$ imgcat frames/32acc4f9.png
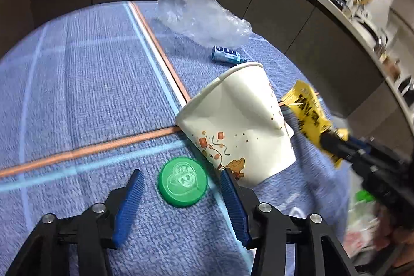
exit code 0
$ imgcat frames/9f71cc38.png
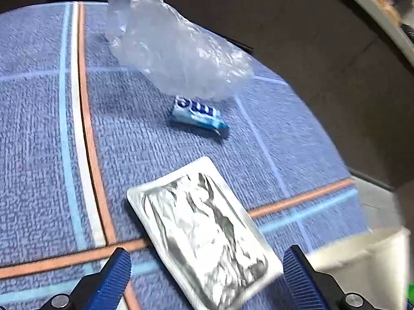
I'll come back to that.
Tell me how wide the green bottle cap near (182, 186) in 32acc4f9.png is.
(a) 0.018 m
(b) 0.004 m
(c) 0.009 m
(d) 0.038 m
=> (d)
